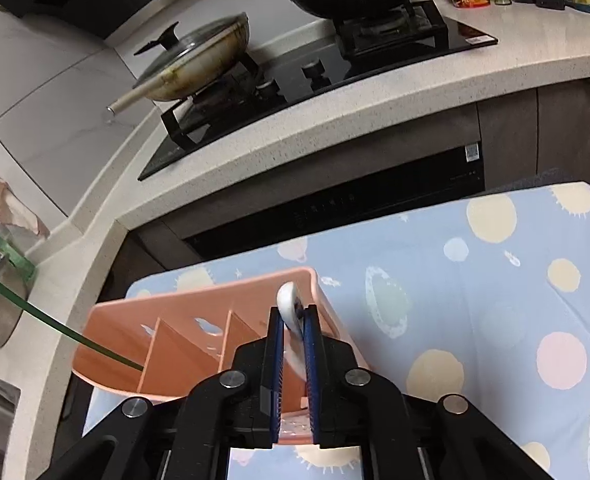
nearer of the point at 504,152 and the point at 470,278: the point at 470,278
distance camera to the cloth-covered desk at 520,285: 21.8 cm
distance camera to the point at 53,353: 36.0 cm
